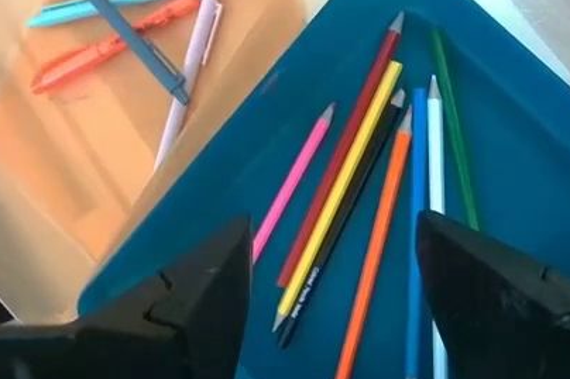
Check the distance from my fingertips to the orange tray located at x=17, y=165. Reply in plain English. Distance from the fingertips to the orange tray located at x=17, y=165: 0.319 meters.
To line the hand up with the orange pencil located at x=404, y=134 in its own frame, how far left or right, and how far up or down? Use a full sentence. To center the orange pencil located at x=404, y=134 on the tool axis, the gripper moves 0.050 meters to the right and 0.022 meters down.
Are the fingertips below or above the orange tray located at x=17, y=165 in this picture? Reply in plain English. In the picture, the fingertips are below the orange tray located at x=17, y=165.
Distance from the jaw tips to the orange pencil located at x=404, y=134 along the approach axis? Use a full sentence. The axial distance from the jaws to the orange pencil located at x=404, y=134 is 0.135 meters.
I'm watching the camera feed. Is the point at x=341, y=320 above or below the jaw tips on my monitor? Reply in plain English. In the image, the point at x=341, y=320 is below the jaw tips.
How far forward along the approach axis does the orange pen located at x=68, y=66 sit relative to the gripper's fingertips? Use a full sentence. The forward offset of the orange pen located at x=68, y=66 from the gripper's fingertips along the tool axis is 0.219 meters.
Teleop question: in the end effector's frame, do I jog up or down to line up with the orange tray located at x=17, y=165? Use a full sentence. For pointing at the orange tray located at x=17, y=165, the required vertical shift in the gripper's frame is down.
